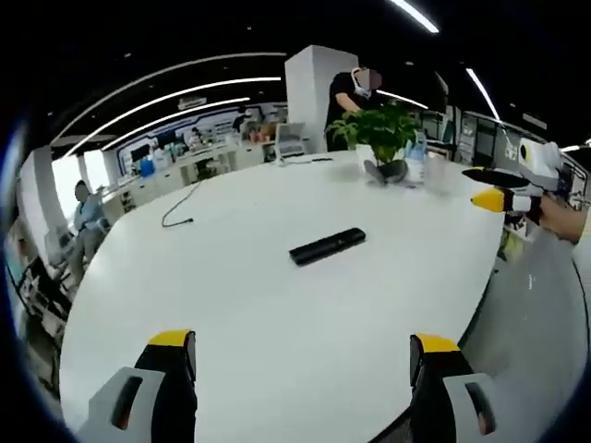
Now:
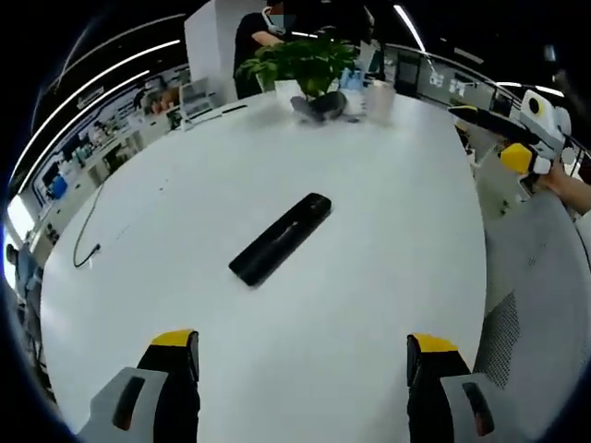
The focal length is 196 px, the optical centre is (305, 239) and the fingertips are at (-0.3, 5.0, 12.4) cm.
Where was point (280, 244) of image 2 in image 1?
[326, 248]
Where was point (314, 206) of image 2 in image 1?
[356, 235]
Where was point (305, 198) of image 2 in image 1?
[350, 230]
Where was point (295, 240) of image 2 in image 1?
[337, 249]
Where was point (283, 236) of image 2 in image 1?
[330, 246]
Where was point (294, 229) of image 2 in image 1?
[338, 243]
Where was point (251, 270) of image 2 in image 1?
[302, 257]
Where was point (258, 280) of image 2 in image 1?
[305, 262]
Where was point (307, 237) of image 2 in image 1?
[345, 251]
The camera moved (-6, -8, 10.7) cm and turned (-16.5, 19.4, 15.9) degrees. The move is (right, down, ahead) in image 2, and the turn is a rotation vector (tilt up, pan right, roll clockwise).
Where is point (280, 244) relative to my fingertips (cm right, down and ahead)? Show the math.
Match in image 1: (326, 248)
Lens distortion: small
Corrected for the turn = (326, 248) rotated by (16.5, -19.4, -15.9) degrees = (252, 193)
Disparity in y = 193 - 244 = -51 px
Pixels from centre = 193 - 239 = -46 px
Depth = (focal length * move down - pixels from centre * move ahead) / disparity = (196 * (-8) - (-46) * 10.7) / (-51) = (-1568 - (-492.2)) / (-51) = -1075.8 / (-51) = 21.1 cm
Right of the camera = (x - centre x) * depth / focal length = (280 - 305) * 21.1 / 196 = -2.7 cm
Down from the camera = (y - centre y) * depth / focal length = (244 - 239) * 21.1 / 196 = 0.5 cm
Offset = (right, down, depth) - fingertips = (-2.7, 0.5, 21.1) - (-0.3, 5.0, 12.4) = (-2.4, -4.5, 8.7) cm
Between the fingers? no
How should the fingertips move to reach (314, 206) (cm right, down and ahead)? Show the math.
Match in image 1: (356, 235)
Lens distortion: small
Corrected for the turn = (356, 235) rotated by (16.5, -19.4, -15.9) degrees = (279, 173)
Disparity in x = 279 - 314 = -35 px
Pixels from centre = 279 - 305 = -26 px
Depth = (focal length * move right - pixels from centre * move ahead) / disparity = (196 * (-6) - (-26) * 10.7) / (-35) = (-1176 - (-278.2)) / (-35) = -897.8 / (-35) = 25.7 cm
Right of the camera ~ 1.2 cm
Down from the camera ~ -4.5 cm
Offset = (right, down, depth) - fingertips = (1.2, -4.5, 25.7) - (-0.3, 5.0, 12.4) = (1.5, -9.5, 13.3) cm
Between the fingers? no
